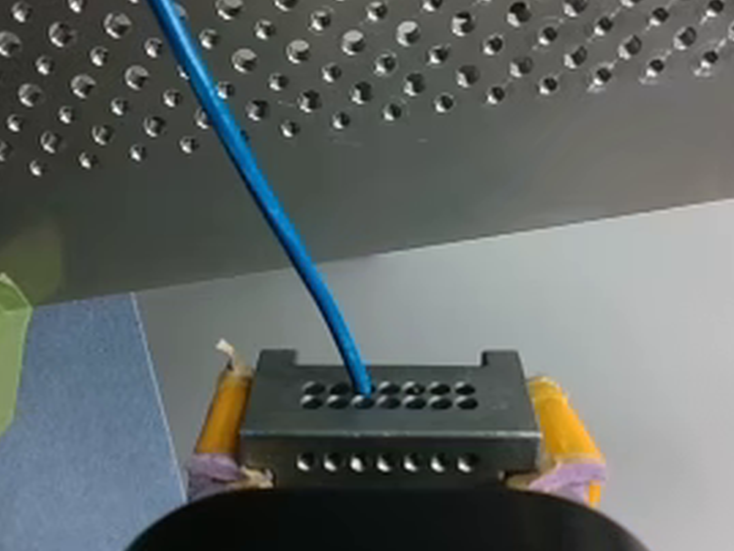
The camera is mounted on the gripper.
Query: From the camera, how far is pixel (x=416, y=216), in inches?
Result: 13.8 in.
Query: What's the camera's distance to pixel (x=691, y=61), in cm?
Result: 31.0 cm.
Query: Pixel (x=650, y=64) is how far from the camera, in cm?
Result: 31.2 cm.
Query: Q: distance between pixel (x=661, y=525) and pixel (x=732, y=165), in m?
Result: 0.411 m.
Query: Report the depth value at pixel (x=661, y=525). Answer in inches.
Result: 25.9 in.
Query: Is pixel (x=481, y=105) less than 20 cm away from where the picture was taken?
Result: Nope.
